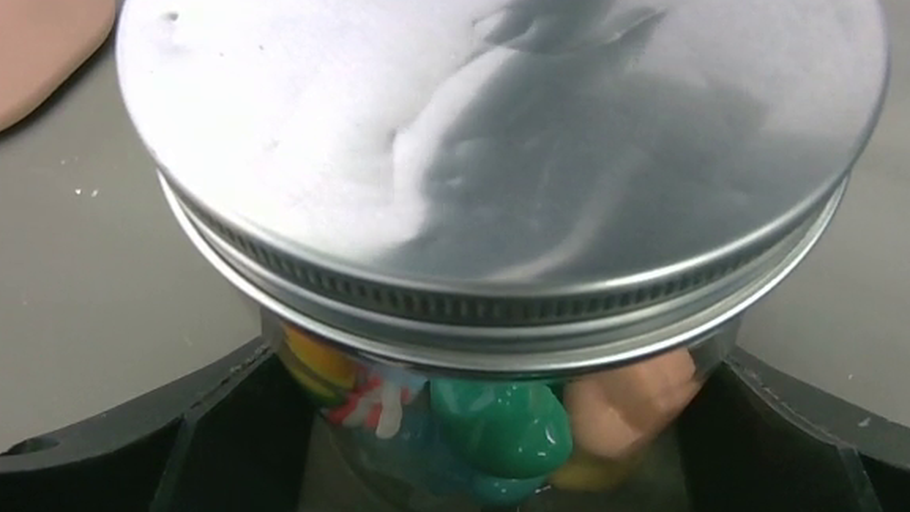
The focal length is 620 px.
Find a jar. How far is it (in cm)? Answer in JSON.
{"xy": [343, 411], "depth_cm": 9.2}
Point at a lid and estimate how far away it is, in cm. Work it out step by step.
Position in the image: (497, 96)
Opposite edges: (149, 148), (861, 148)
Apparent size = 861 - 149 = 712 px
Physical size ≈ 7.2 cm
Distance from the camera = focal length · physical size / apparent size = 620 · 7.2 / 712 = 6.3 cm
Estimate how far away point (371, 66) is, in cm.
6.6
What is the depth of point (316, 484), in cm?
12.6
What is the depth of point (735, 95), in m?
0.065
